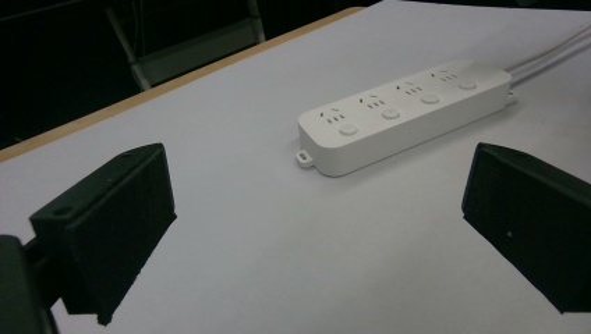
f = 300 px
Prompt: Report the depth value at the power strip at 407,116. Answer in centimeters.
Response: About 26.2 centimeters.

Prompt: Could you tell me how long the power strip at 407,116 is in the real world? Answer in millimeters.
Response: About 206 millimeters.

